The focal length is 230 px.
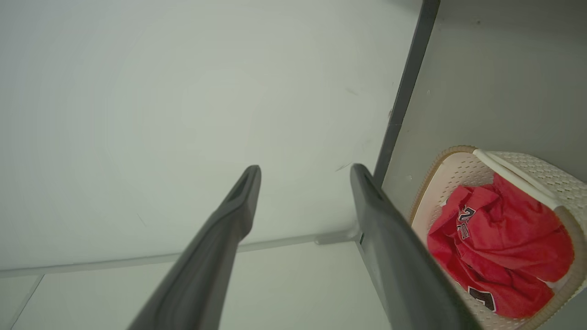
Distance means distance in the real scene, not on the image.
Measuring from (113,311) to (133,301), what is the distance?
59 mm

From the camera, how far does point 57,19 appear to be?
1.267ft

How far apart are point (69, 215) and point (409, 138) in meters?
1.058

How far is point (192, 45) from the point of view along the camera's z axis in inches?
18.33

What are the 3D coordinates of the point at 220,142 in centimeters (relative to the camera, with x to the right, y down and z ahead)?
(-20.3, -6.0, 62.1)

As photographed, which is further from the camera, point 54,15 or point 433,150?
point 433,150

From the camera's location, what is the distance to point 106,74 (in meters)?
0.460

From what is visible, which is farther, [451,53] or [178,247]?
[178,247]

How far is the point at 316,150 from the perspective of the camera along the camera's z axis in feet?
2.320

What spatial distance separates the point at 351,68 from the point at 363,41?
0.065 meters

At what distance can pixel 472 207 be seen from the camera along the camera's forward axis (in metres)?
0.375

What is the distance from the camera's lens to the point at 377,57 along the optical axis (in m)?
0.572

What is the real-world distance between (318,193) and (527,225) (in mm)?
570

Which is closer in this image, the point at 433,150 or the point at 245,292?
the point at 433,150

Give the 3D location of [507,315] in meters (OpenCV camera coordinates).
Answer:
(0.359, 0.257, 0.361)

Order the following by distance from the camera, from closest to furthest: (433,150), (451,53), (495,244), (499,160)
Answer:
1. (499,160)
2. (495,244)
3. (451,53)
4. (433,150)

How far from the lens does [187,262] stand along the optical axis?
0.207 feet

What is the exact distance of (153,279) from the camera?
2.454 feet

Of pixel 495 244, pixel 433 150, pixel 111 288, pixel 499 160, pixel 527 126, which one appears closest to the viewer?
pixel 499 160

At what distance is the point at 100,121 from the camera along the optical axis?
0.515 metres

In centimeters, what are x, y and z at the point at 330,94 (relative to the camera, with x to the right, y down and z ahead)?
(9.7, -18.7, 60.5)

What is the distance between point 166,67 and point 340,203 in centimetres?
70.6

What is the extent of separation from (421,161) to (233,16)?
0.596m
